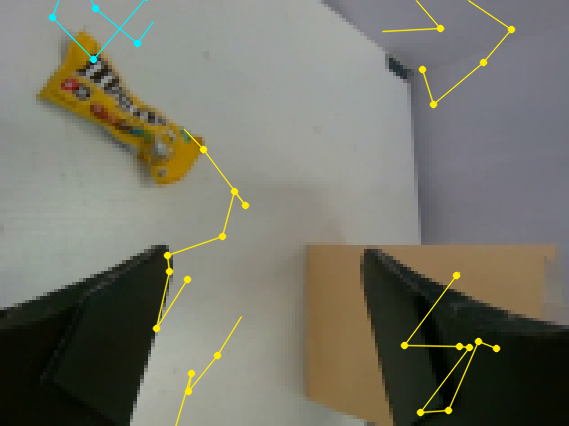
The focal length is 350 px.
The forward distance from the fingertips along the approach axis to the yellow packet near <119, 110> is 15.7 centimeters.
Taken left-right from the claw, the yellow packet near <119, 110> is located 12.1 centimeters to the left.
